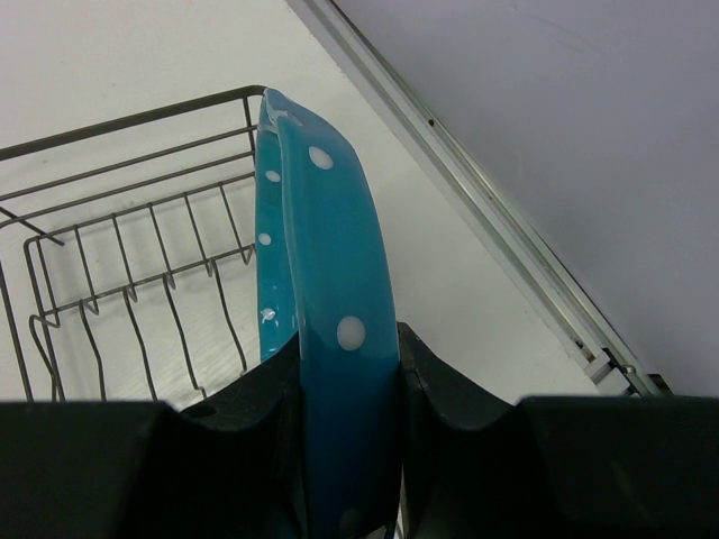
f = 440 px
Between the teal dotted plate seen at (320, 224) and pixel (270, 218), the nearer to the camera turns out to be the teal dotted plate seen at (320, 224).
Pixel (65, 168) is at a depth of 0.386 m.
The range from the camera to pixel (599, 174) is 0.343 m.
